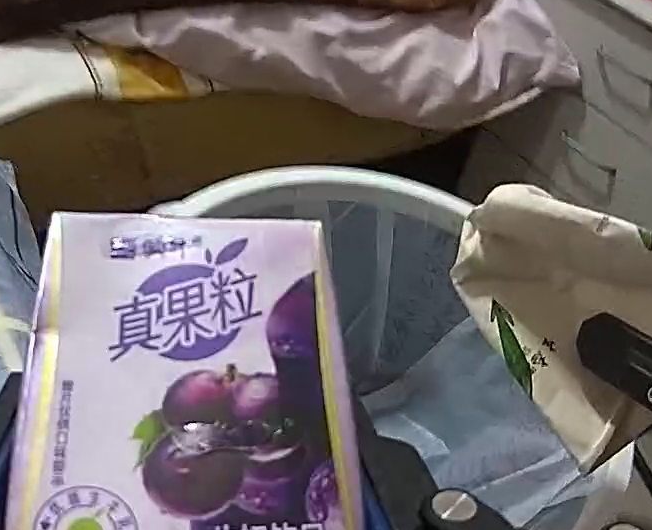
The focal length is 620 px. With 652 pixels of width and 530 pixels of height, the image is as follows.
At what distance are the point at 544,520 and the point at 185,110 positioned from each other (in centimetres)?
54.4

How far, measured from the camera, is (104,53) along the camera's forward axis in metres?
0.603

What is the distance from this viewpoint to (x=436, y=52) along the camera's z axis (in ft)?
2.457

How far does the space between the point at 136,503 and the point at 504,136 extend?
913mm

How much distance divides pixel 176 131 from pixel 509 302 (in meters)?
0.530

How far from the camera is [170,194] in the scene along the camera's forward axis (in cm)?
70.2

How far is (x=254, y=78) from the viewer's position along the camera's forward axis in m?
0.657

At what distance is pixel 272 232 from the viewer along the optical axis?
0.370 ft

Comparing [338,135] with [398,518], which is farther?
[338,135]

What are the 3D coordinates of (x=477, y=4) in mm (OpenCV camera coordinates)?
(229, -355, 798)

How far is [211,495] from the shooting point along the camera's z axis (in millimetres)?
83

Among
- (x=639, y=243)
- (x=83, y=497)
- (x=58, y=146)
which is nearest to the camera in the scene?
(x=83, y=497)

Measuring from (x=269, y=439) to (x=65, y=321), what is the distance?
0.038 meters

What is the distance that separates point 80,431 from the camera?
84mm

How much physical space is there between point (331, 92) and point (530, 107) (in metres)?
0.338

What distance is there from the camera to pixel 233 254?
10.8 centimetres

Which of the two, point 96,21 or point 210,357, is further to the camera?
point 96,21

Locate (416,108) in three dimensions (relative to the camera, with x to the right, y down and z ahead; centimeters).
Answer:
(11.8, -19.0, 74.7)

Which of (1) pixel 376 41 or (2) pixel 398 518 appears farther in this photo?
(1) pixel 376 41

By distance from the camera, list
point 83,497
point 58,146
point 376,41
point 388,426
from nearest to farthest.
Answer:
point 83,497 → point 388,426 → point 58,146 → point 376,41

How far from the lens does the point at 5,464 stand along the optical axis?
0.079m

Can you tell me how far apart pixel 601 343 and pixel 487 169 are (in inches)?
32.22

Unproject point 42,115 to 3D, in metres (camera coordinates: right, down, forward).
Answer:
(-0.275, -0.148, 0.548)
